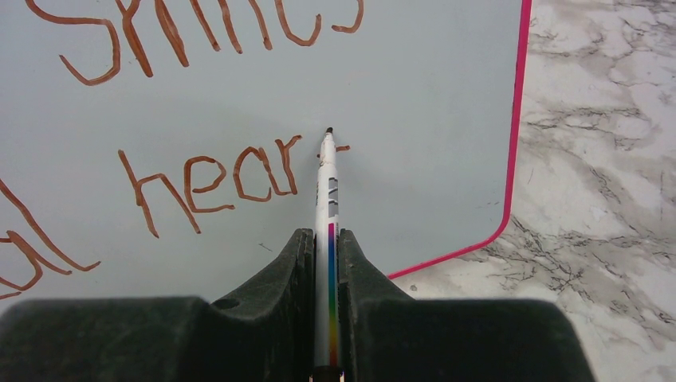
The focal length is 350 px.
Now determine: the point at [618, 288] or the point at [237, 225], which is farther from the camera?
(a) the point at [237, 225]
(b) the point at [618, 288]
Answer: b
What's the range from the camera to the point at [524, 167]?
(a) 34 centimeters
(b) 17 centimeters
Answer: a
does the point at [447, 218] exceed 17 centimeters in distance from the camera
(a) Yes
(b) No
Answer: a
Distance of the point at [647, 106] from the lens?
(a) 37 centimeters
(b) 61 centimeters
Answer: a
What distance separates the point at [35, 231] from the camera?
(a) 19 centimeters
(b) 30 centimeters
Answer: a
Find the distance between the point at [160, 147] and the camera.
(a) 18 centimeters
(b) 8 centimeters
Answer: a
